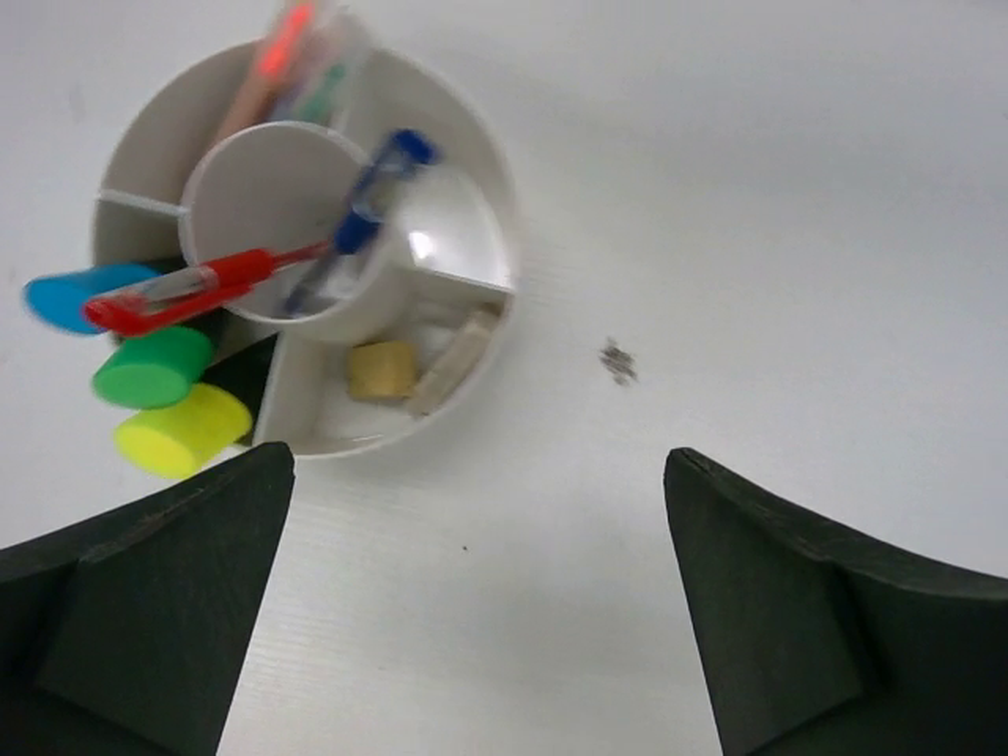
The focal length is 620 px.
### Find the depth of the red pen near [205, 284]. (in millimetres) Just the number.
167

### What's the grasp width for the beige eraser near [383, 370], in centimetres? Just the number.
3.0

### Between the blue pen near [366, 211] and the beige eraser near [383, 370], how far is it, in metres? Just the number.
0.076

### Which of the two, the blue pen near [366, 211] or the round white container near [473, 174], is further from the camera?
round white container

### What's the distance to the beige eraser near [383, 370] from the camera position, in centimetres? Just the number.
24.5

